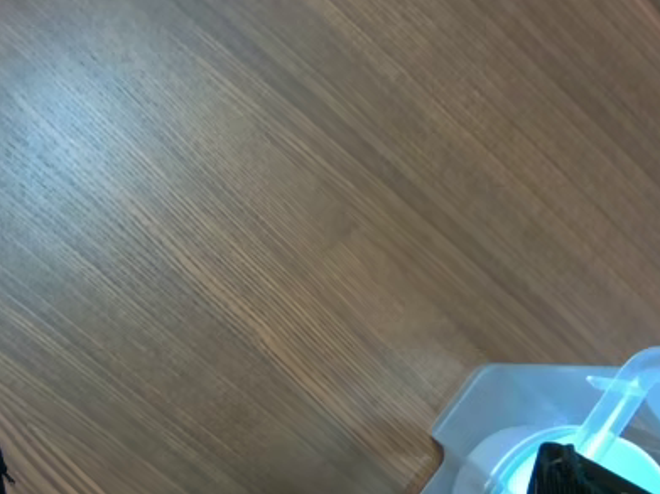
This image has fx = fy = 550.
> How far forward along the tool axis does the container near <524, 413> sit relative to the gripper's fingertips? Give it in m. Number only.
0.216
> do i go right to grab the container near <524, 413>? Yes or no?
yes
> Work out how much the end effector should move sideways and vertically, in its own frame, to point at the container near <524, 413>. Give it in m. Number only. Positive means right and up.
0.169, -0.170
